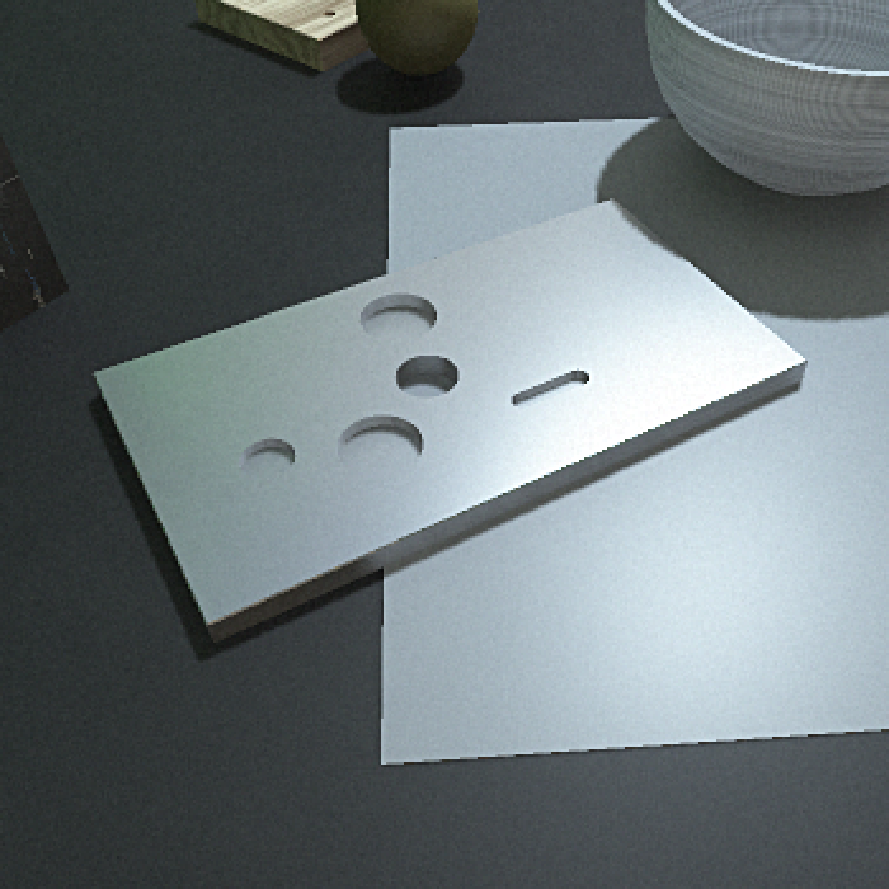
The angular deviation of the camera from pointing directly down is 45 deg.
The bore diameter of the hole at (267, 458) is 0.6 inches.
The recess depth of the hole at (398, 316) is 0.2 inches.
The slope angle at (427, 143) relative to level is 0 deg.
